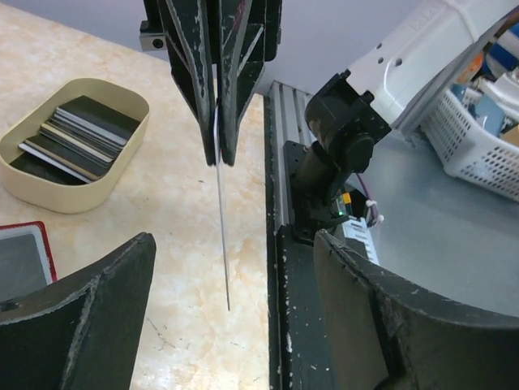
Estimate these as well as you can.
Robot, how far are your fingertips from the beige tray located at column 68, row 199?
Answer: Around 22 cm
